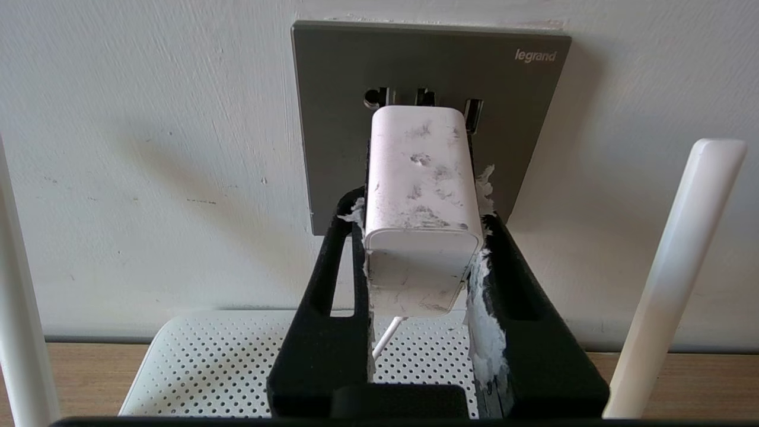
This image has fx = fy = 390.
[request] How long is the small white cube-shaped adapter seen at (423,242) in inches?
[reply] Around 2.6 inches
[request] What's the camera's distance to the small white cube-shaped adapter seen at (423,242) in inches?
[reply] Around 3.9 inches
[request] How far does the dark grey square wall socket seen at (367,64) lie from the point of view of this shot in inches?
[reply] Around 4.9 inches
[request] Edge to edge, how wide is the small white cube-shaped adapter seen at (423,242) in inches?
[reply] Around 1.1 inches
